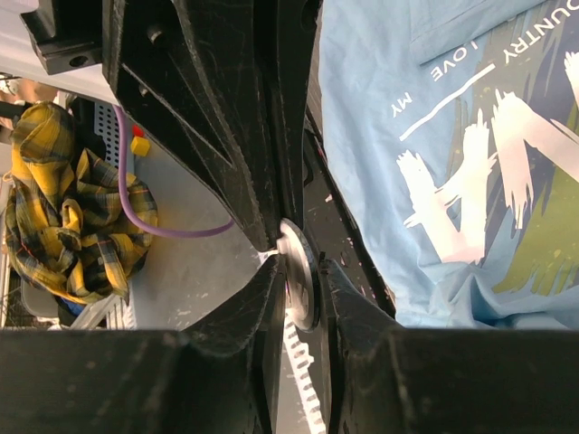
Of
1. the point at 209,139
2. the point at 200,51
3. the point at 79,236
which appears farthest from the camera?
the point at 79,236

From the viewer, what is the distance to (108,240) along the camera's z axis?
2.098 ft

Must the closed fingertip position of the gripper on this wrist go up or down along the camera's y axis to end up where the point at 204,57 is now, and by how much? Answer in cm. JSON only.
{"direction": "up", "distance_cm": 5.7}

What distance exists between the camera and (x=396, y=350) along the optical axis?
0.111 ft

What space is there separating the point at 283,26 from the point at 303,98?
0.023 meters

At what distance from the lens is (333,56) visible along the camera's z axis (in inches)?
16.63

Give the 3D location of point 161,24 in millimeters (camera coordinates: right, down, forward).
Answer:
(-37, -56, 116)

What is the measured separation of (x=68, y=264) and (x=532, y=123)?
2.211ft

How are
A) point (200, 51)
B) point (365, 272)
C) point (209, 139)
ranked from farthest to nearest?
point (365, 272), point (209, 139), point (200, 51)

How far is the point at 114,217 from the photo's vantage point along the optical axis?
682 mm

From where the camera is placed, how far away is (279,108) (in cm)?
12.0

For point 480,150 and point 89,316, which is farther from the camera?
point 89,316

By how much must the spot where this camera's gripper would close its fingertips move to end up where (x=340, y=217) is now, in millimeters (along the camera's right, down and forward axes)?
(48, -17, 249)

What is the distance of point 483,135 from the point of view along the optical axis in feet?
0.989

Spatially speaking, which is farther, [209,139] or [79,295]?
[79,295]

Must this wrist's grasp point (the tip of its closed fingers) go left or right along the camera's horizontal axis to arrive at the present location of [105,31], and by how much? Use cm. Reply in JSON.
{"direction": "left", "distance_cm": 6.2}

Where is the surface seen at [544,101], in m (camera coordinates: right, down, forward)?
(0.185, -0.084, 0.272)

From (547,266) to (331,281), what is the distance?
0.654 feet

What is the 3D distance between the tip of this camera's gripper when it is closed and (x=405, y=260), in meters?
0.193

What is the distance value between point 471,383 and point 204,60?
94 millimetres

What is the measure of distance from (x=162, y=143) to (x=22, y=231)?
2.006ft

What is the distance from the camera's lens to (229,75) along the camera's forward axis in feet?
0.344

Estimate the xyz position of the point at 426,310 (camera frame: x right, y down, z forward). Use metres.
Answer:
(0.103, 0.070, 0.288)

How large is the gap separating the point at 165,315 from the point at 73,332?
629 mm

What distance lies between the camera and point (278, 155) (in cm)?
12.9

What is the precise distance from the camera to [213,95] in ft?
0.349

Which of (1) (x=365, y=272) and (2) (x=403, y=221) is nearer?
(2) (x=403, y=221)
